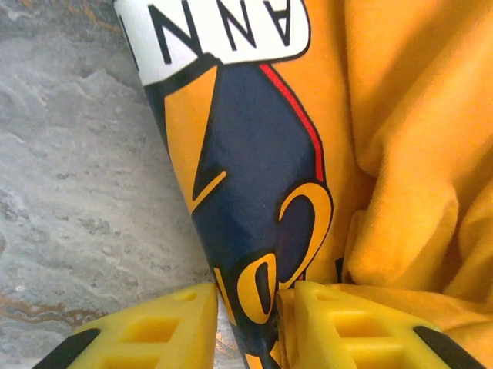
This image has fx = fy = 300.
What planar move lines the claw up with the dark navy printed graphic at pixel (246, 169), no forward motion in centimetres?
0.2 cm to the left / 4.4 cm up
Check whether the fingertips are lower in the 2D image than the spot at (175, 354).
no
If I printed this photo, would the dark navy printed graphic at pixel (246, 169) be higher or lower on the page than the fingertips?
higher
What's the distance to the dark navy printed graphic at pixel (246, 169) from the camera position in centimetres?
7.1 cm
